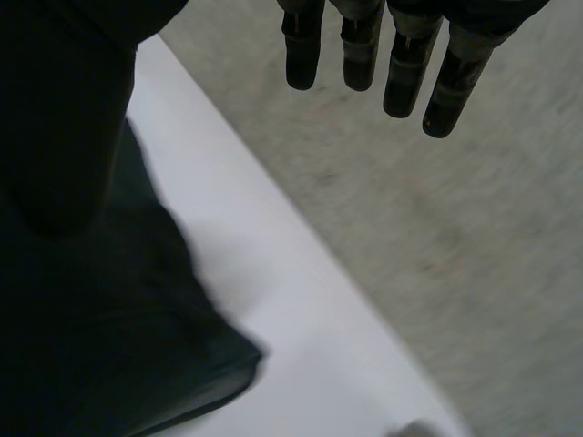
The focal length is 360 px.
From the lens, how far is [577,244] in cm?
47.3

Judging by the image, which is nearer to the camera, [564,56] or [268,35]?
[564,56]

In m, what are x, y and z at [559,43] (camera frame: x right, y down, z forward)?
(0.346, -0.220, 0.454)

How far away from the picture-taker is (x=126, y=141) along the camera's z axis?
0.310 m

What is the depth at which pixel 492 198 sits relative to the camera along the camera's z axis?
0.498 metres

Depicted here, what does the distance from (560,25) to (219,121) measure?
48.0 cm

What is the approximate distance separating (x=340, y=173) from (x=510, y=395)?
413 millimetres

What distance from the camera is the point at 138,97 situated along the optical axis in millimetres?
390

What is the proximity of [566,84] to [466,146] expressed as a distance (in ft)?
0.445

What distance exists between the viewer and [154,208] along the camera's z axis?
0.275 m

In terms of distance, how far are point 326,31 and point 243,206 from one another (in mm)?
313

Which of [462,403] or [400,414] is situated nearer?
[400,414]

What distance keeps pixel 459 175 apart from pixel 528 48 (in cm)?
18.1

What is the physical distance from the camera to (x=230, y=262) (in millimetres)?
318

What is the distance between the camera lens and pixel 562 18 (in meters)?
0.450

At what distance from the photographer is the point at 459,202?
51.2 centimetres

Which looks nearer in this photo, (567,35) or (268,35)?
(567,35)

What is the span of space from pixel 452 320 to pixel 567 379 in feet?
0.540

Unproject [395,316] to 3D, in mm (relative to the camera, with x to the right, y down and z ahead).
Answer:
(168, 158, 560)

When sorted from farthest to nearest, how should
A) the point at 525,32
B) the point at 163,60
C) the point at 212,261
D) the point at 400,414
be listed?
the point at 163,60 → the point at 525,32 → the point at 400,414 → the point at 212,261

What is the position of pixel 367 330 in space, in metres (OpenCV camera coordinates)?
(0.106, 0.154, 0.479)

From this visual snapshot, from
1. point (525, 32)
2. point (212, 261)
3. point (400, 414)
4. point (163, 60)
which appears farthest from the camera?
point (163, 60)

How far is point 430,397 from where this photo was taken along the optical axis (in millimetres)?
504
